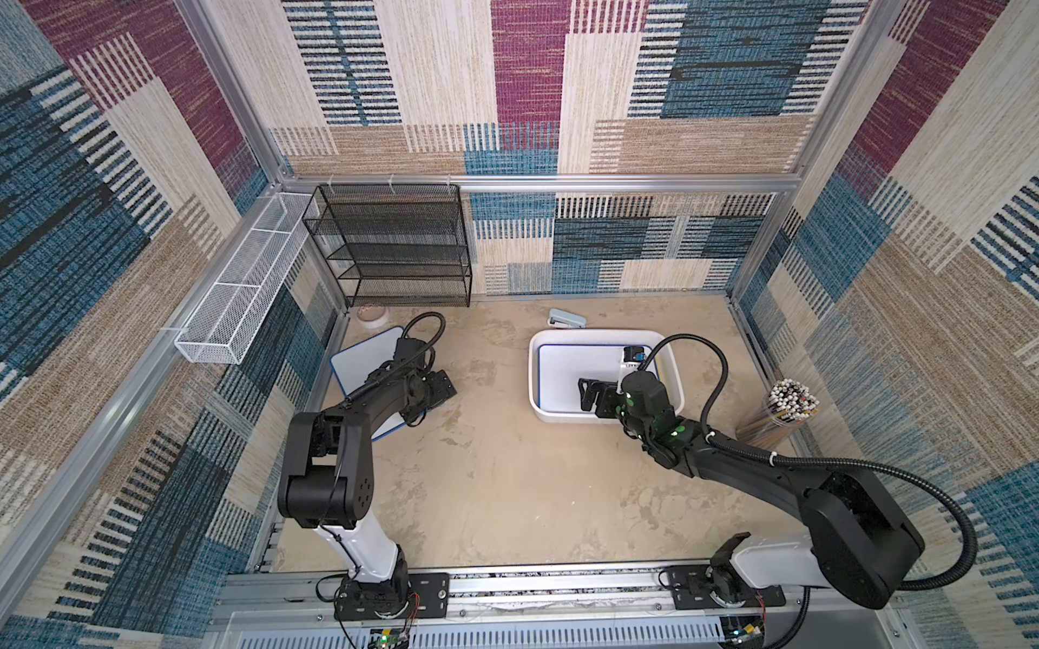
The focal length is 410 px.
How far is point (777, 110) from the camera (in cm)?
86.1
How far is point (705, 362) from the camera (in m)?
1.083
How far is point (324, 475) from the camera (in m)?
0.490
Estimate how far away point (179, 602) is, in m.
0.676
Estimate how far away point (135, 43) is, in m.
0.608
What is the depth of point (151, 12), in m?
0.638
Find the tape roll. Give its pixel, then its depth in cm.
(368, 315), 119.2 cm
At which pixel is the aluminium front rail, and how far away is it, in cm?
(530, 597), 75.8 cm
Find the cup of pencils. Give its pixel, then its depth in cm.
(787, 403), 78.9 cm
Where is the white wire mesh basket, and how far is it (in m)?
(222, 327), 0.716 m
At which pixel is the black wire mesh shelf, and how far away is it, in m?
(386, 245), 1.118 m
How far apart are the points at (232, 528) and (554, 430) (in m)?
0.673
